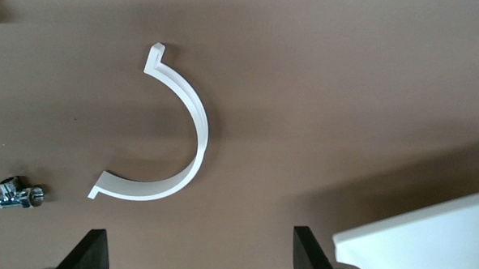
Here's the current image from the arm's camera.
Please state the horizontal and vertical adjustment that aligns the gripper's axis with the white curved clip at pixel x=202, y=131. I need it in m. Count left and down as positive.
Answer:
(0.010, -0.033)
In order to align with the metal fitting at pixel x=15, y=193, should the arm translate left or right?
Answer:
left
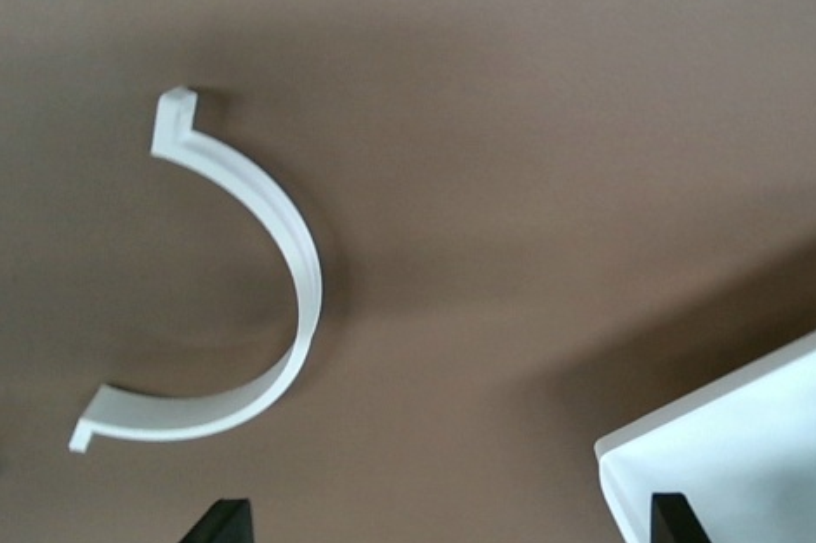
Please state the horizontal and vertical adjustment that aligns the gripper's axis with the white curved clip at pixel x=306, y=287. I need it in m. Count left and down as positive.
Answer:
(0.081, -0.034)
